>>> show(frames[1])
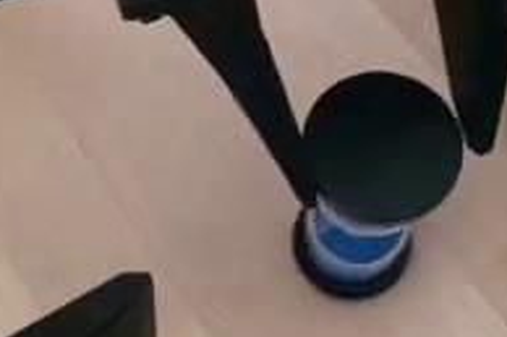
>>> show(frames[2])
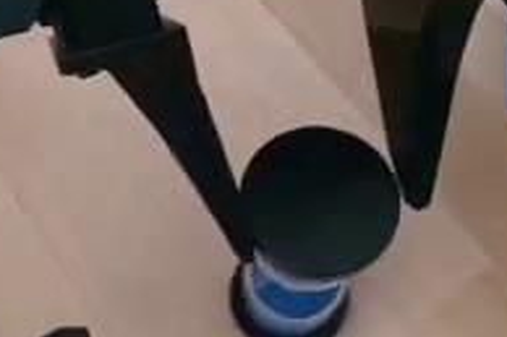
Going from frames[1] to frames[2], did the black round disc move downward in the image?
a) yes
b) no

a

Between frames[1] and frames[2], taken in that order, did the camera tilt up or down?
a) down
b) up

b

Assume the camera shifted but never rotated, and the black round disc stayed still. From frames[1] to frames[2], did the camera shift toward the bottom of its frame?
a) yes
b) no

b

